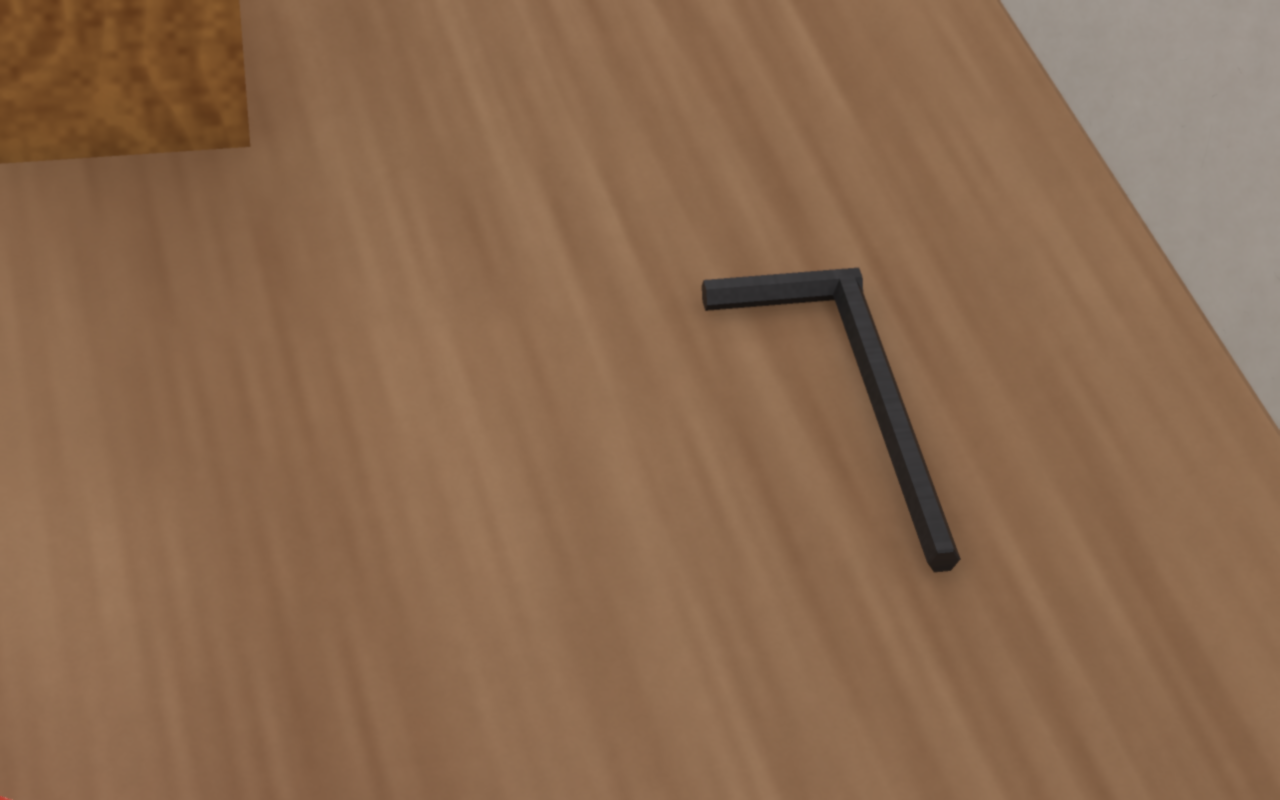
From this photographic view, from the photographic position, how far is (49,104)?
44.6cm

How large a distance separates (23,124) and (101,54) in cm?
1.8

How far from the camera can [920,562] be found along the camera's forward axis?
0.386 meters

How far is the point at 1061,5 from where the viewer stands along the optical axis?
842 mm

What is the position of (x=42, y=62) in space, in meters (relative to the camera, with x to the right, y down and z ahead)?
(-0.093, -0.053, 0.441)

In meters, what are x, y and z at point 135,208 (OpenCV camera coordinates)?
(-0.079, -0.030, 0.444)

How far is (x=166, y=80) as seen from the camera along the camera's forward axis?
44.7cm

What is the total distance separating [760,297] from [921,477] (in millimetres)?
47

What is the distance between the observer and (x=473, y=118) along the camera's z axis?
465 mm

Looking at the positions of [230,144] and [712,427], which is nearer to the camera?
[712,427]

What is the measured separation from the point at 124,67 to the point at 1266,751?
0.675 feet

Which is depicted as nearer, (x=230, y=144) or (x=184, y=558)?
(x=184, y=558)

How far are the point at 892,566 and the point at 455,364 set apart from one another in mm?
74

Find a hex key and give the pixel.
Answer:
[872, 377]

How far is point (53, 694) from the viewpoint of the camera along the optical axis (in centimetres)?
36.3

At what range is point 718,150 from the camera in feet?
1.510

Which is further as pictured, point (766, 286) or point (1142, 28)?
point (1142, 28)

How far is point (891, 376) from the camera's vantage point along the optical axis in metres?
0.411
